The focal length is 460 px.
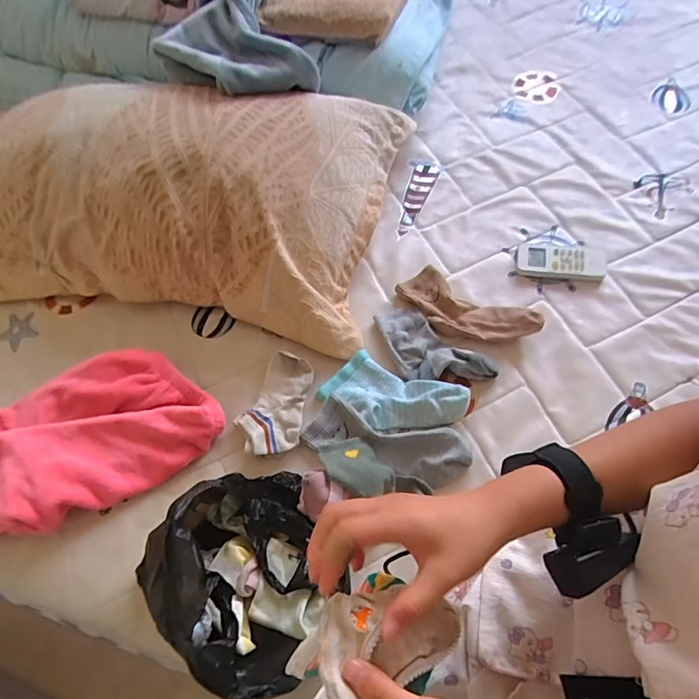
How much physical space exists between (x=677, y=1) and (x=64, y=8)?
4.042 ft

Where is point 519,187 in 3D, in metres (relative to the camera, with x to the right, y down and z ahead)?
(0.291, -0.267, 0.818)

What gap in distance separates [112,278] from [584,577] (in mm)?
706

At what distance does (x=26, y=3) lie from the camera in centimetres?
91.7

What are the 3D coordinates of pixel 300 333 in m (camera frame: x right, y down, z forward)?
(-0.067, -0.017, 0.661)

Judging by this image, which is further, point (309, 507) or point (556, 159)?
point (556, 159)

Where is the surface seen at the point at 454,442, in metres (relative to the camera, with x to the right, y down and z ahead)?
(0.131, 0.117, 0.556)

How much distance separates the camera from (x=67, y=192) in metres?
0.69

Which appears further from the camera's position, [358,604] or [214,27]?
[214,27]

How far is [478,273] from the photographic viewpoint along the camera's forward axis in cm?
73.2

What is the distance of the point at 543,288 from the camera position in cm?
70.7

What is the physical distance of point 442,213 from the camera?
2.619 feet

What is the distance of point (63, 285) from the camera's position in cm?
74.7

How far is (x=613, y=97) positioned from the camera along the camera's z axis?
929 millimetres

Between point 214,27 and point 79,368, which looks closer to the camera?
point 79,368

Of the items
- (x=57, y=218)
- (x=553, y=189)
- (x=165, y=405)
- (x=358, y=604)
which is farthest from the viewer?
(x=553, y=189)

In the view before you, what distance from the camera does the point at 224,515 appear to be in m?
0.55

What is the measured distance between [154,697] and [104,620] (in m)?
0.46

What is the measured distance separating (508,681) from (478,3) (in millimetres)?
1282

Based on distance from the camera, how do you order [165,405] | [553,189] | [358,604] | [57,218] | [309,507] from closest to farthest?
1. [358,604]
2. [309,507]
3. [165,405]
4. [57,218]
5. [553,189]

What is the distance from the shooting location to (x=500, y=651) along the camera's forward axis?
36.4 cm

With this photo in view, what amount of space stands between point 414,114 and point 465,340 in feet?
1.42

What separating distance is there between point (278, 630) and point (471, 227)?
0.65m
